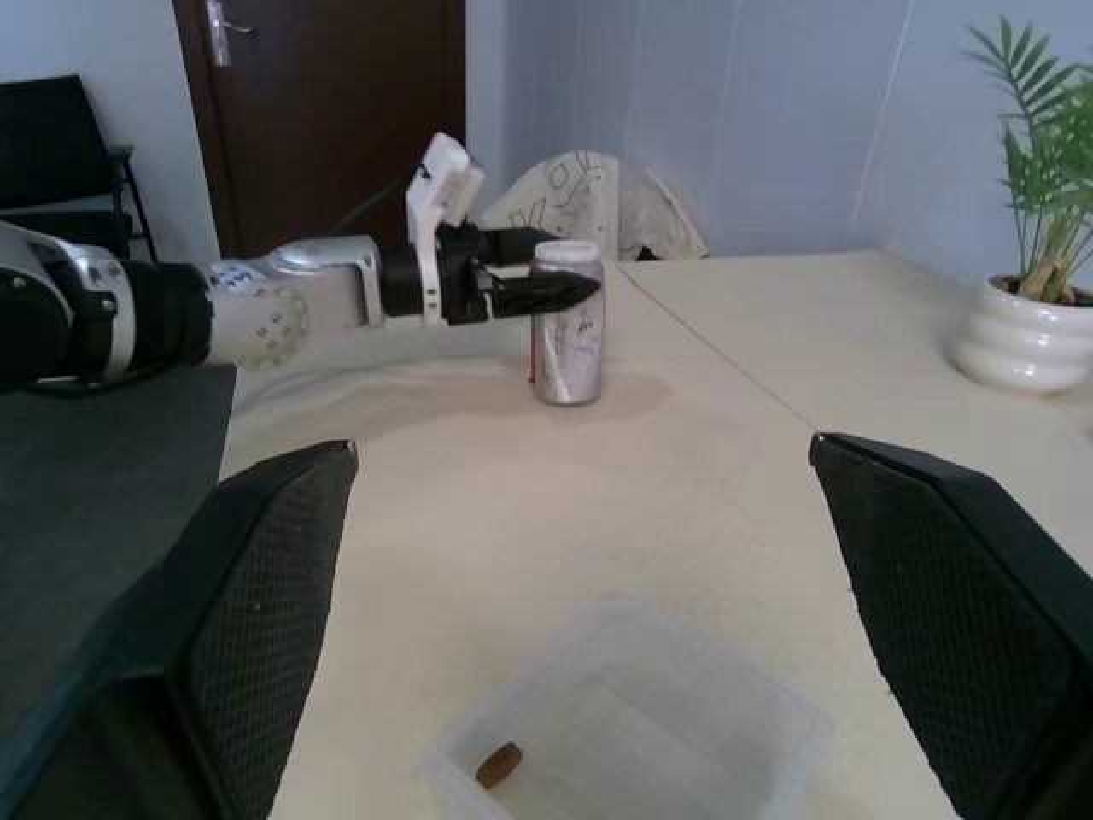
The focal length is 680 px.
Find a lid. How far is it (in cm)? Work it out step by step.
Location: (571, 251)
Opposite edges: (535, 252), (600, 252)
Size in pixels = 600 - 535 = 65 px
Real size ~ 4.3 cm
Distance = focal length * real size / size in pixels = 680 * 4.3 / 65 = 45.0 cm
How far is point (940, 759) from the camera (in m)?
0.073
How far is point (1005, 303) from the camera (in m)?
0.536
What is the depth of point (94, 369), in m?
0.332
